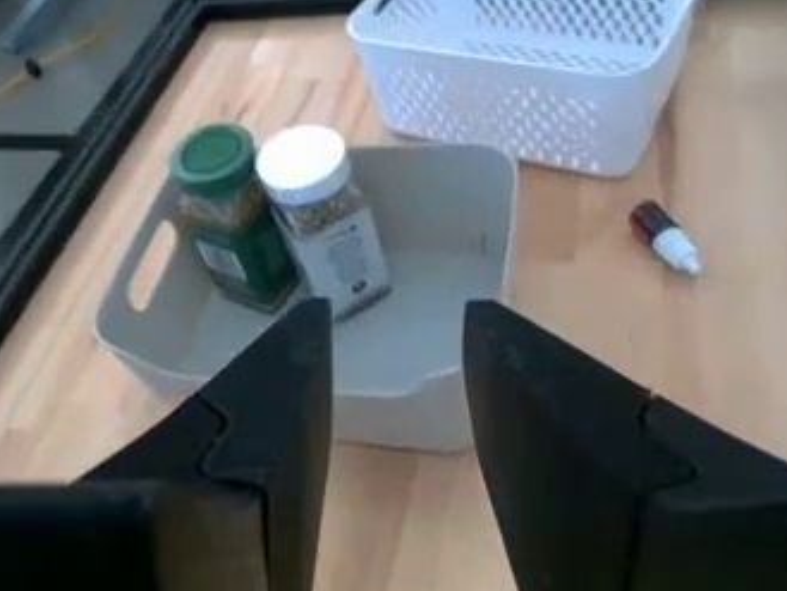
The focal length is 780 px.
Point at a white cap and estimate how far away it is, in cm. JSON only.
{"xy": [302, 159], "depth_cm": 37.6}
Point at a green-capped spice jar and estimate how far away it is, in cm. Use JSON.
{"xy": [233, 233], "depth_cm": 40.0}
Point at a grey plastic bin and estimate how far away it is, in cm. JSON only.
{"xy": [438, 187], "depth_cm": 40.5}
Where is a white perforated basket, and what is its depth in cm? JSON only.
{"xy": [520, 29], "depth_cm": 58.4}
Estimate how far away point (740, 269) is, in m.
0.404
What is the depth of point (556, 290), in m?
0.422
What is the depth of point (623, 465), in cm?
6.2
